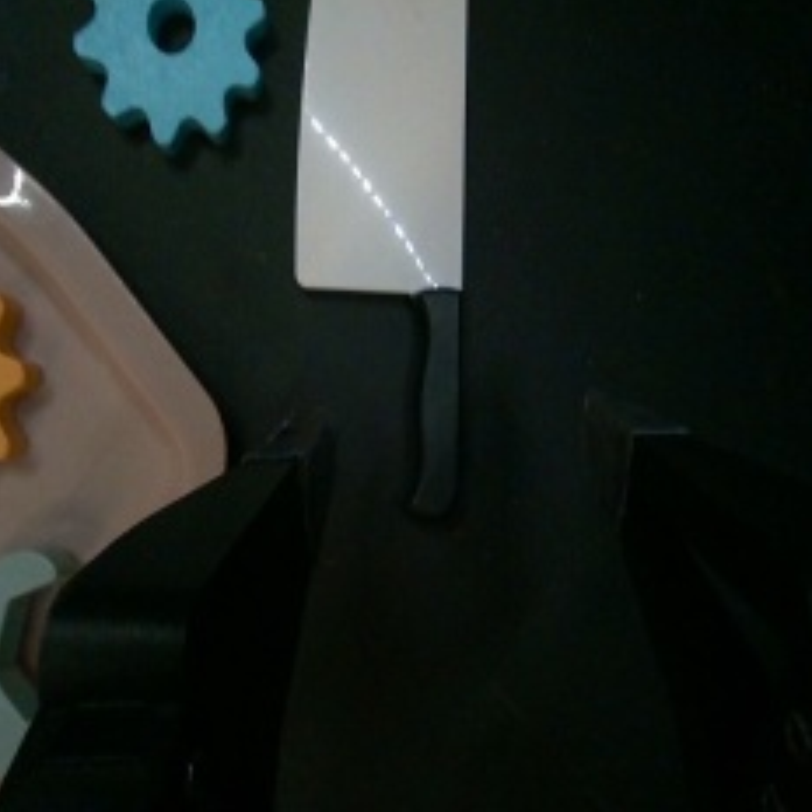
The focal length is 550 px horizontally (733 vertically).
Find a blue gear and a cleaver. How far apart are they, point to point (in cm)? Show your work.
Blue gear: pixel (180, 22), depth ≈ 18.8 cm
Cleaver: pixel (379, 110), depth ≈ 19.5 cm
Offset across the image ≈ 7.2 cm
Depth offset = 19.5 - 18.8 = 0.7 cm
Total distance = √(offset across the image² + depth offset²) = √(7.2² + 0.7²) = 7.2 cm
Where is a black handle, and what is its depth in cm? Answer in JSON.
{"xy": [432, 407], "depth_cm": 18.5}
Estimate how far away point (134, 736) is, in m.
0.068
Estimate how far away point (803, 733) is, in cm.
7.2
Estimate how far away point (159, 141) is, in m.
0.178
